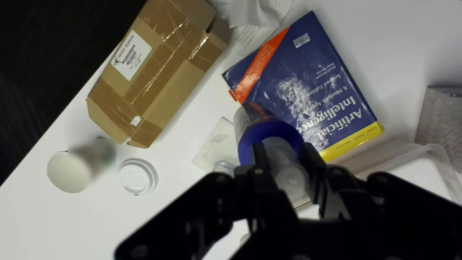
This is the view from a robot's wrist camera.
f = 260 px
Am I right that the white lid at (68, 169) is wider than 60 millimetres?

Yes.

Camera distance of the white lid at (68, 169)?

Roughly 48.3 centimetres.

